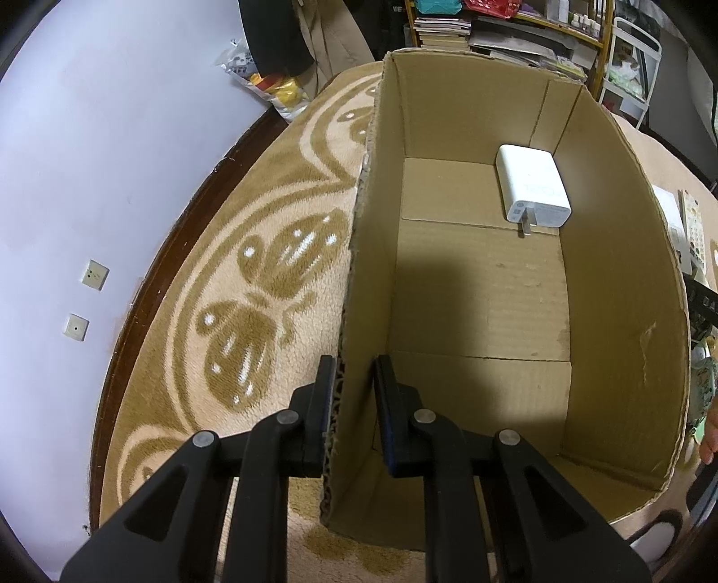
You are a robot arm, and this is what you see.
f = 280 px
### Which one is deeper in the image, pixel column 168, row 260 or pixel column 158, row 419?
pixel column 168, row 260

### Which is nearest the camera out of pixel column 295, row 286 and pixel column 406, row 422?
pixel column 406, row 422

### For this image, is pixel column 480, row 159 less than 90 mm away from the camera?
no

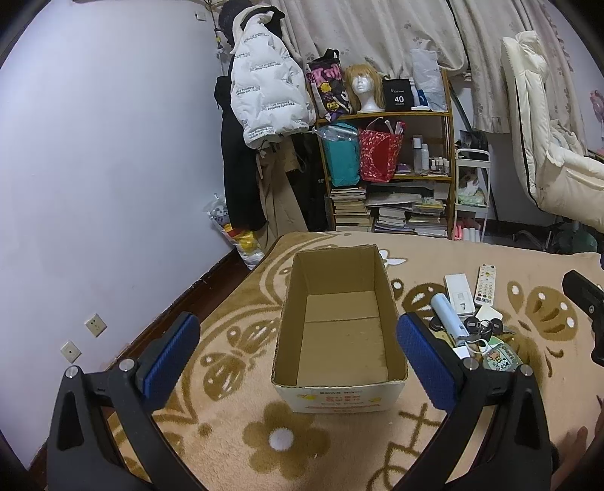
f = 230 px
### Which one is deeper in the image, pixel column 224, row 221 or pixel column 330, row 55?
pixel column 224, row 221

### Which is nearest the camera out of pixel column 268, row 184 and pixel column 280, row 381?
pixel column 280, row 381

### For this image, is pixel column 184, row 242 less than 700 mm away from the camera?
no

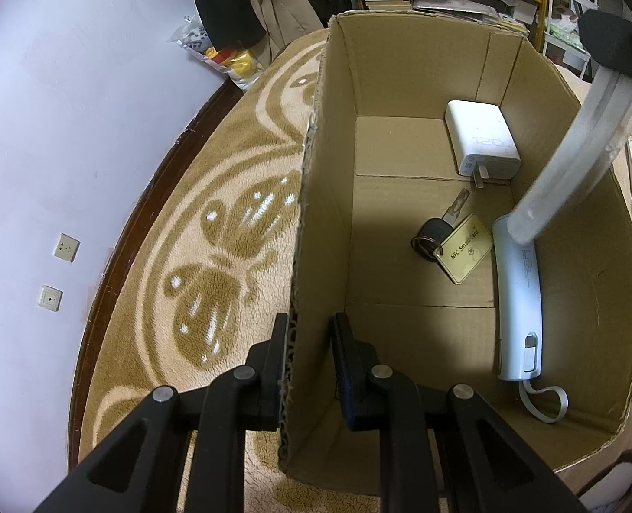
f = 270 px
### Which one is deeper in the image, pixel column 159, row 381 or pixel column 245, row 152?
pixel column 245, row 152

### Which is nearest the camera out of pixel column 478, row 428 and pixel column 445, row 376?
pixel column 478, row 428

### For this image, is pixel column 218, row 179 less than 100 mm away from the camera?
no

